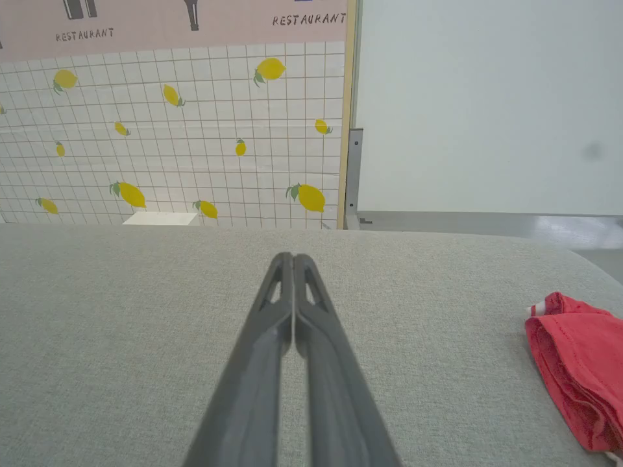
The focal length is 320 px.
Please estimate how far the point at (148, 57) lies from the point at (391, 160). Give it in inches. Answer in JSON.
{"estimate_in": 31.4}
Find the depth of the point at (74, 277). Give it in inches. Answer in JSON.
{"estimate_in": 14.2}
How far off is the point at (265, 26) from whoever took this picture? Give it in inches. Answer in JSON.
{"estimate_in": 30.7}
depth of the point at (454, 174)
Give it in inches. Answer in JSON.
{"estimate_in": 44.2}
